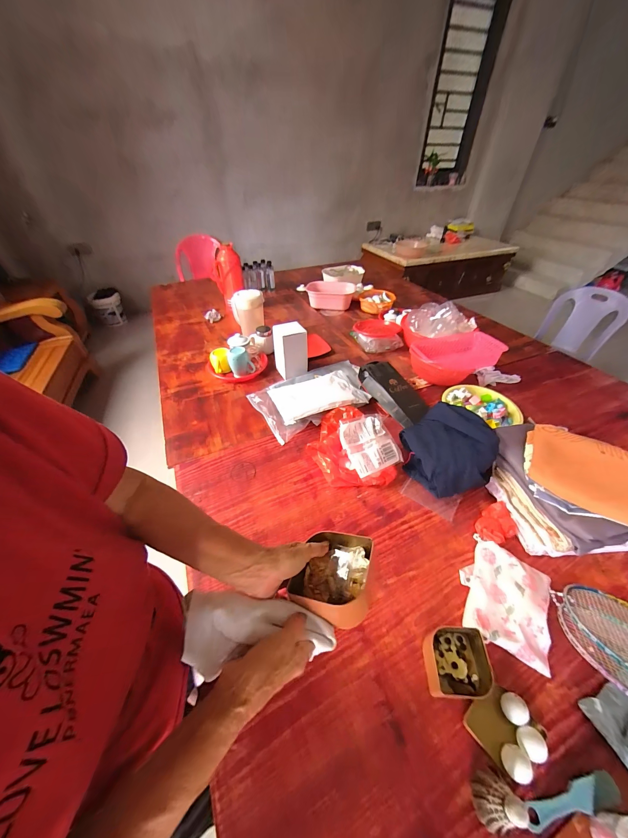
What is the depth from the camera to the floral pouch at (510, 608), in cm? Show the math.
Edge pixels: (477, 538), (550, 677)
Physical size across the view ≈ 33.5 cm
Size in the image = √((550 − 477)² + (677 − 538)²) = 157 px
Focal length ≈ 280 px
Distance = focal length × physical size ÷ size in the image = 280 × 33.5 ÷ 157 = 59.7 cm
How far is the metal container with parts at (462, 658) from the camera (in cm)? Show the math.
Edge pixels: (458, 626), (458, 698)
Physical size across the view ≈ 13.3 cm
Size in the image = 698 − 626 = 72 px
Distance = focal length × physical size ÷ size in the image = 280 × 13.3 ÷ 72 = 51.7 cm
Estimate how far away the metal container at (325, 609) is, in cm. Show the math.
Edge pixels: (335, 532), (335, 628)
Physical size across the view ≈ 13.3 cm
Size in the image = 628 − 532 = 96 px
Distance = focal length × physical size ÷ size in the image = 280 × 13.3 ÷ 96 = 38.8 cm
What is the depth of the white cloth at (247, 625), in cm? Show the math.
Edge pixels: (182, 661), (331, 625)
Physical size across the view ≈ 18.3 cm
Size in the image = √((331 − 182)² + (661 − 625)²) = 153 px
Distance = focal length × physical size ÷ size in the image = 280 × 18.3 ÷ 153 = 33.5 cm
